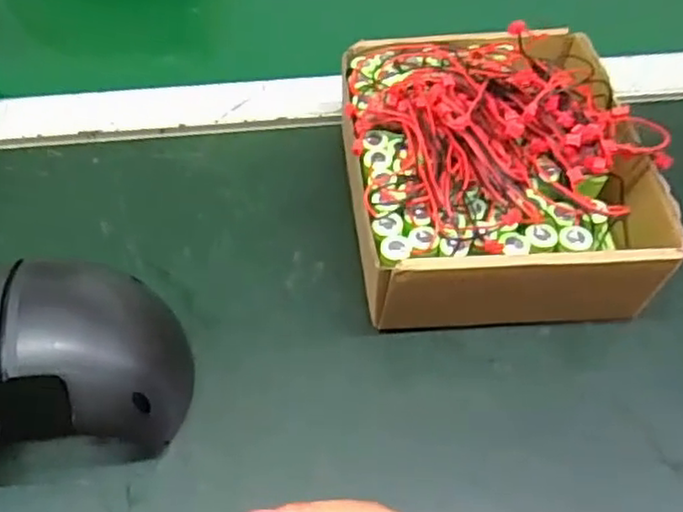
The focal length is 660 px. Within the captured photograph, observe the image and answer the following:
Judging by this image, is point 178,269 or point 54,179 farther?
point 54,179

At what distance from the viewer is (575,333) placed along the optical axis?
1.120ft

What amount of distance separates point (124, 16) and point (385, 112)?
666mm

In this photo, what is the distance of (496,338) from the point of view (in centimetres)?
33.7

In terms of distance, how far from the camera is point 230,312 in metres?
0.34

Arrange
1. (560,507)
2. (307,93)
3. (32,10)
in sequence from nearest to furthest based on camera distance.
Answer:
1. (560,507)
2. (307,93)
3. (32,10)

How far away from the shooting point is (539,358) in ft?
1.09

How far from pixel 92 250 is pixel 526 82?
0.25 meters

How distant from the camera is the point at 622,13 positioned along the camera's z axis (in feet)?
3.17

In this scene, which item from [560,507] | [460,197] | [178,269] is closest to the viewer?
[560,507]

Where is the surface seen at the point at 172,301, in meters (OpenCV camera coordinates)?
(-0.089, 0.024, 0.339)

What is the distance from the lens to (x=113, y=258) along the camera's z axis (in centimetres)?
35.9

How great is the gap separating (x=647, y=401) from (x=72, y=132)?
35.9cm

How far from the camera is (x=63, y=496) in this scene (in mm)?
281

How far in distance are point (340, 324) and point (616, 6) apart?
0.81m

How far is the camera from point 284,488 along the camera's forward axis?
0.29m

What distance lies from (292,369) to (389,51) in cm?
19.1

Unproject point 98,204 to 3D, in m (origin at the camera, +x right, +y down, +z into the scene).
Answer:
(-0.145, -0.031, 0.383)

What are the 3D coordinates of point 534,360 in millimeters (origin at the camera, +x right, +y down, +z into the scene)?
(93, 51, 331)

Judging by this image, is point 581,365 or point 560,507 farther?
point 581,365

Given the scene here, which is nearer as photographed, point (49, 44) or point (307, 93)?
point (307, 93)

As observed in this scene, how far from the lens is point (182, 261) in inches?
14.14

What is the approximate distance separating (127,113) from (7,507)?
0.25 metres
